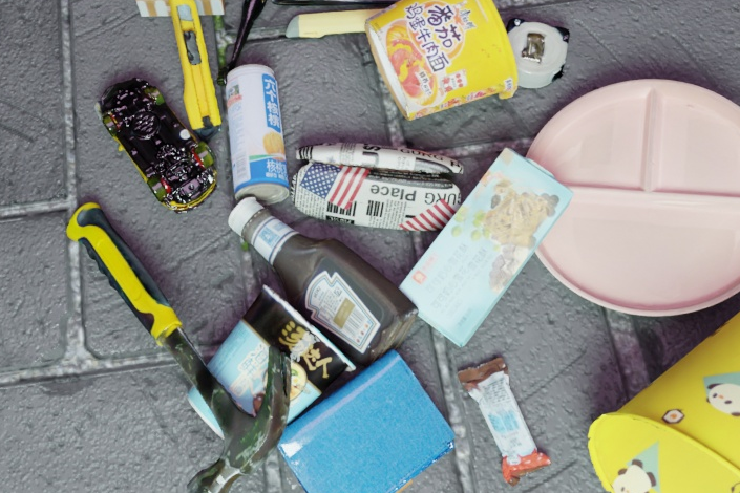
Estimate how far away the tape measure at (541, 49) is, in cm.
98.6
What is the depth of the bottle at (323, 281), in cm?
88.5
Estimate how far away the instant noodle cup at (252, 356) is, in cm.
83.8
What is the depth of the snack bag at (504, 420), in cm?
84.0
